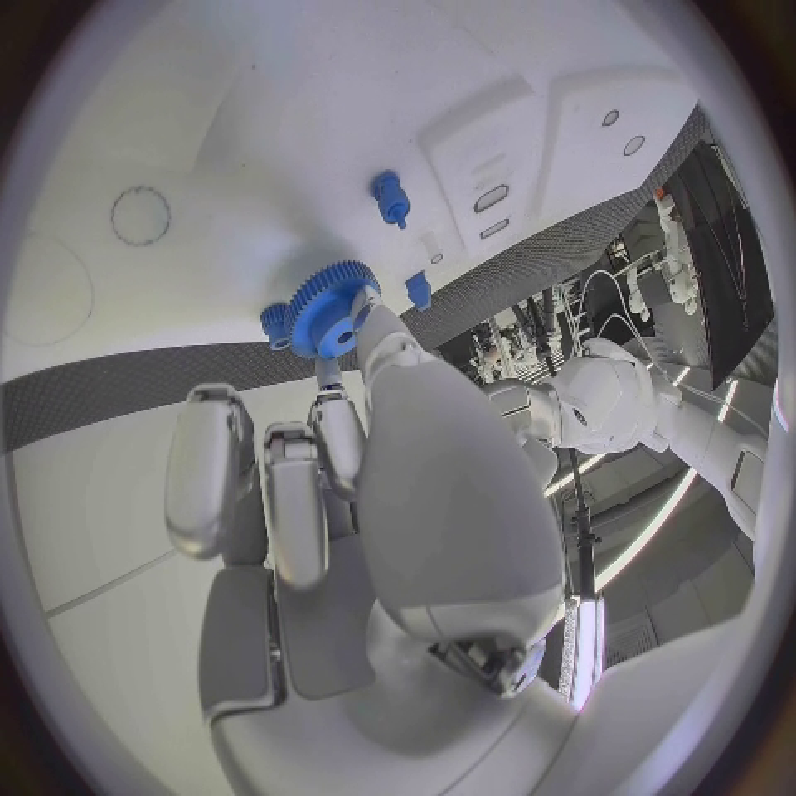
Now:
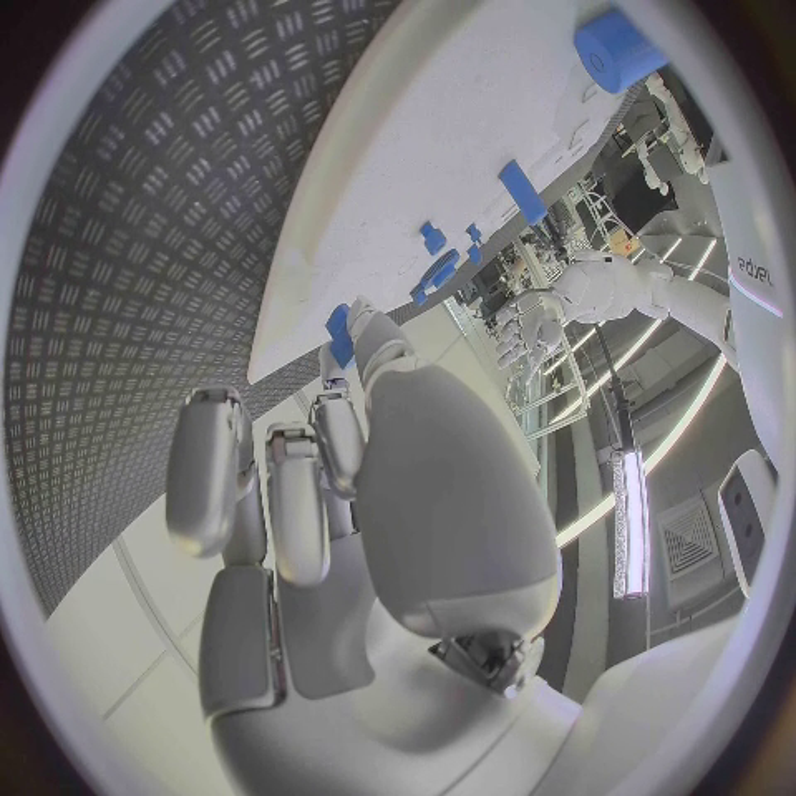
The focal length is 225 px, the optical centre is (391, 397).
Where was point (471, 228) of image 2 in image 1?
[388, 177]
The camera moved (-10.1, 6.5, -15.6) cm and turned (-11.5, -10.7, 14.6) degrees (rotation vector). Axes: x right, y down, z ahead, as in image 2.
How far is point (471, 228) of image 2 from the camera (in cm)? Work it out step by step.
Same point in image 1: (388, 177)
Lens distortion: too large to triangulate
Depth by eye ≈ 22.0 cm
